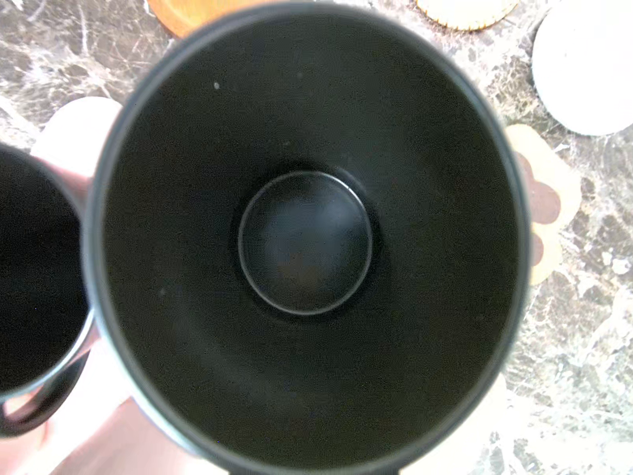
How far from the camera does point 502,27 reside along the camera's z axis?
0.21 m

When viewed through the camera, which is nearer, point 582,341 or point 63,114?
point 63,114

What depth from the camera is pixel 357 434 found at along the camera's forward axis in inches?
2.44

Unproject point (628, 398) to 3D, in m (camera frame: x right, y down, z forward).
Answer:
(0.273, 0.132, 0.235)

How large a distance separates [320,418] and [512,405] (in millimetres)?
243

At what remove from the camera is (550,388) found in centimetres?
22.8

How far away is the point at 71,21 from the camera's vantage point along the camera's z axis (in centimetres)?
18.7

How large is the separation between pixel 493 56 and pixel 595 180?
5.14 inches

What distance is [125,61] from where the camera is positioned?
0.19 metres

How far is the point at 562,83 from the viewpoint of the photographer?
21.3 cm

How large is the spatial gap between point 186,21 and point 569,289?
35.8 centimetres

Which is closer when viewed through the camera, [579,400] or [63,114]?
[63,114]

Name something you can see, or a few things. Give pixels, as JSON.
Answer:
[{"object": "black cup", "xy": [306, 242]}]

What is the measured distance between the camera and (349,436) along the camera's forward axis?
64mm

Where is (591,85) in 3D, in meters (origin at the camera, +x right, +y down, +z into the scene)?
(0.221, -0.115, 0.214)

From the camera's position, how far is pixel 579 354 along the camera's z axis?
229mm

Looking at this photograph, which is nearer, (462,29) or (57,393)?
(57,393)

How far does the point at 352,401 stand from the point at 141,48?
9.80 inches
